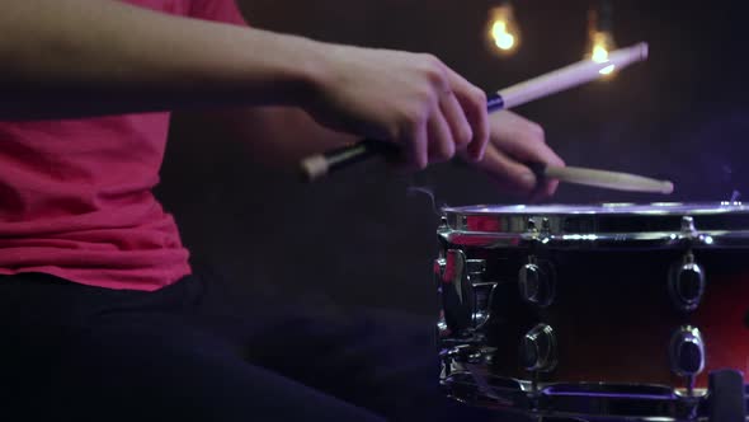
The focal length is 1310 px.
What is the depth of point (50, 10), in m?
1.18
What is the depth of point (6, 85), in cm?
117.4
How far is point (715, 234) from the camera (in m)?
1.33
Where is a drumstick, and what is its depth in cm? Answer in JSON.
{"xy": [493, 106], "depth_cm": 139.3}
